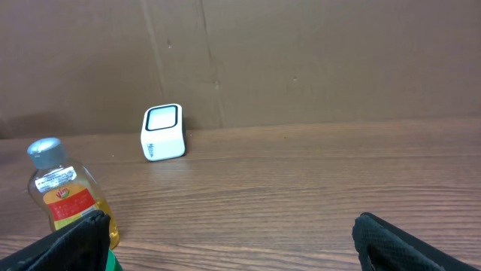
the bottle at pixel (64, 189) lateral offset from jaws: 19.9 cm to the left.
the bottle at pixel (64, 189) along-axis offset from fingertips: 15.0 cm.
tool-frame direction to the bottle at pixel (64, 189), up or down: Down.
